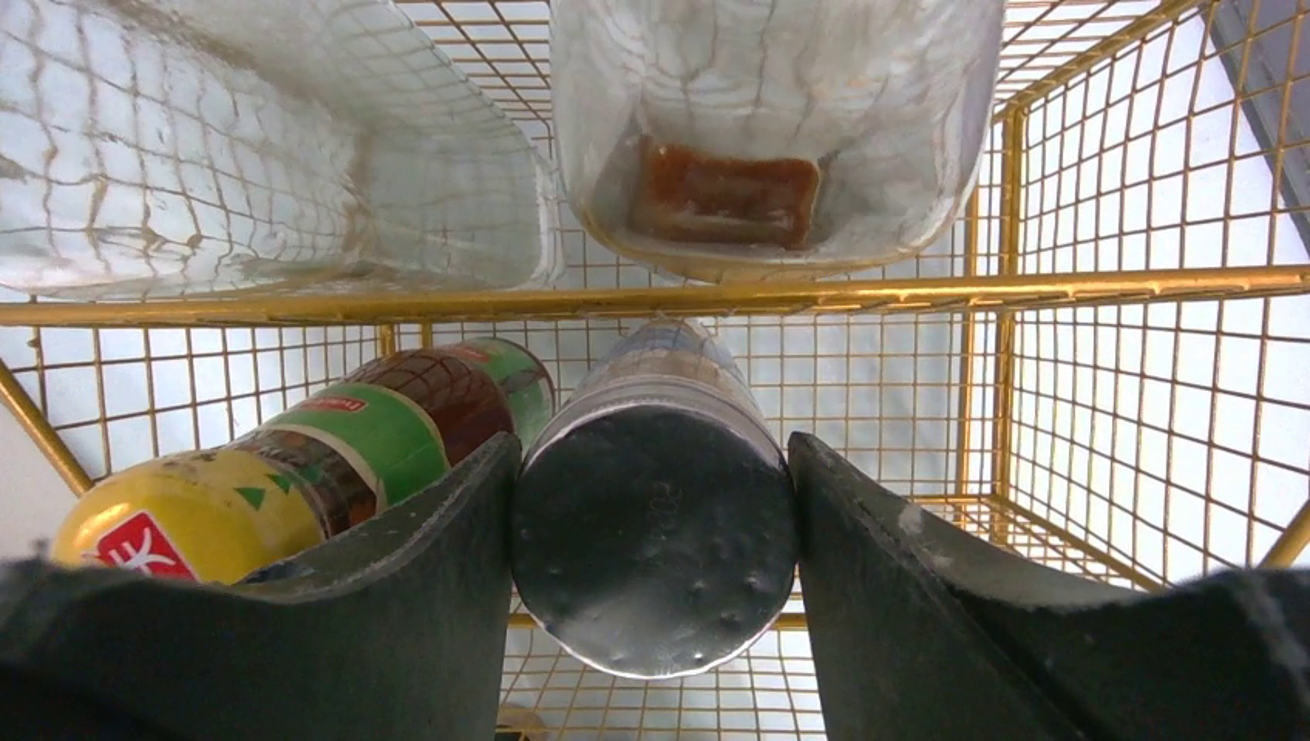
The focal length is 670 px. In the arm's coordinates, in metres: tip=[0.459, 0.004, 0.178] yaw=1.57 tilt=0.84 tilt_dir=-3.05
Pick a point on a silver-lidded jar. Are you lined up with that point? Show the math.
Silver-lidded jar: at (652, 516)
Spot straight below the gripper: (658, 449)
Gap right in the picture ~ 0.004 m
Gap up in the picture ~ -0.004 m
Picture right, in the arm's axes = (cos(yaw), sin(yaw)) = (cos(1.57), sin(1.57)) = (0.001, 1.000)
Picture up, in the arm's axes = (-sin(yaw), cos(yaw)) = (-1.000, 0.001)
Move = gap right * picture right + gap up * picture up = 0.004 * (0.001, 1.000) + (-0.004) * (-1.000, 0.001) = (0.004, 0.004) m
New position = tip + move = (0.459, 0.004) + (0.004, 0.004) = (0.463, 0.008) m
Length of the move = sqrt(0.004**2 + 0.004**2) = 0.006 m
Lined up (within 0.02 m)? 0.006 < 0.02, so yes
